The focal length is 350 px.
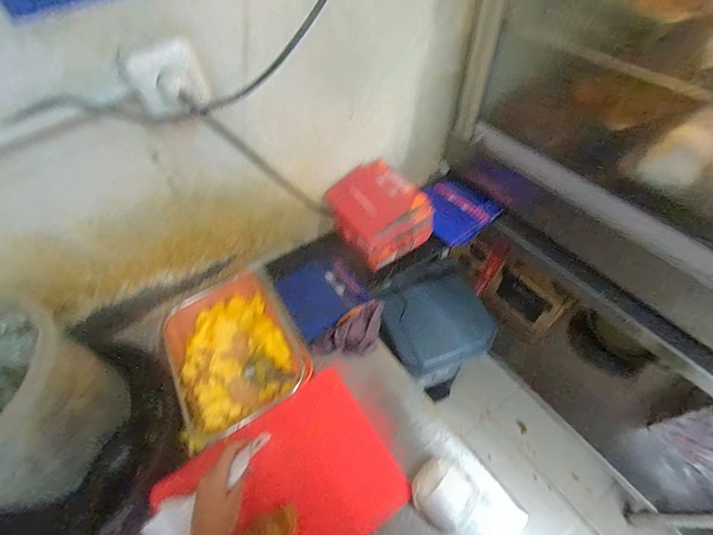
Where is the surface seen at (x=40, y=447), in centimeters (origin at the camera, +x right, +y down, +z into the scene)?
(-39.9, 22.7, 43.8)

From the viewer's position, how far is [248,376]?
648 mm

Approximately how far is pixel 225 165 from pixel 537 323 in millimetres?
1107

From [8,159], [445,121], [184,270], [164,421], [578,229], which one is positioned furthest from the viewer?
[578,229]

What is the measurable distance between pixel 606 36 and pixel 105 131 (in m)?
0.918

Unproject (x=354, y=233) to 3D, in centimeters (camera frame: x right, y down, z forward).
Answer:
(-0.4, -7.7, 78.4)

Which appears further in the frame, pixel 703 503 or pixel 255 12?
pixel 703 503

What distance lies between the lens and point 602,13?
68.1 centimetres

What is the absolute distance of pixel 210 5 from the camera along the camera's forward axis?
1.512 ft

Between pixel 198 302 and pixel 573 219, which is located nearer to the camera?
pixel 198 302

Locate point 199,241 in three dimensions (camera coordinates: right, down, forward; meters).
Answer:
(-0.307, -0.051, 0.679)

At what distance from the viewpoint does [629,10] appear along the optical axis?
0.656 meters

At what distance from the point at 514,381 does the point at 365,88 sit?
3.618 feet

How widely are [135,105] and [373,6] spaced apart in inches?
15.75

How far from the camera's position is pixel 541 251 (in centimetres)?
106.8

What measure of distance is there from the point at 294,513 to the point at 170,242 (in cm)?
49.6

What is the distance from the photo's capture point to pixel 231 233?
28.07 inches

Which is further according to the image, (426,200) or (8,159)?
(426,200)

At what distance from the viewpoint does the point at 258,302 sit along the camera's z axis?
724 millimetres

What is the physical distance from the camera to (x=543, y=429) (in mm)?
1216

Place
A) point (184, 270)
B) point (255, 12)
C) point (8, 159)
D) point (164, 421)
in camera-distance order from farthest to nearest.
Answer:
point (184, 270)
point (164, 421)
point (255, 12)
point (8, 159)

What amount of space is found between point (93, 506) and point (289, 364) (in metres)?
0.333

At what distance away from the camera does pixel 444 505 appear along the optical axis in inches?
19.01
